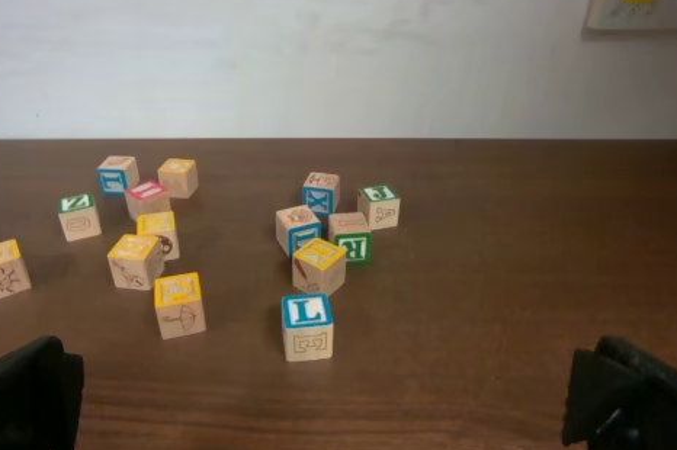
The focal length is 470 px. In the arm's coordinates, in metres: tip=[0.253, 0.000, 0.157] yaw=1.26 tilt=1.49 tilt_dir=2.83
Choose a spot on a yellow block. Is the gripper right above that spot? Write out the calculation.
Yellow block: at (176, 288)
Where the gripper would land: below the picture
Gap right in the picture ≈ -0.090 m
Gap up in the picture ≈ 0.188 m
Picture right, in the arm's axes = (cos(yaw), sin(yaw)) = (cos(1.26), sin(1.26)) = (0.306, 0.952)
Picture up, in the arm's axes = (-sin(yaw), cos(yaw)) = (-0.952, 0.306)
Move = gap right × picture right + gap up × picture up = -0.090 × (0.306, 0.952) + 0.188 × (-0.952, 0.306) = (-0.207, -0.028) m
Goal = tip + move = (0.253, 0.000) + (-0.207, -0.028) = (0.046, -0.028) m
Distance to move = √((-0.207)² + (-0.028)²) = 0.209 m
Lined up (within 0.02 m)? 0.209 ≥ 0.02, so no
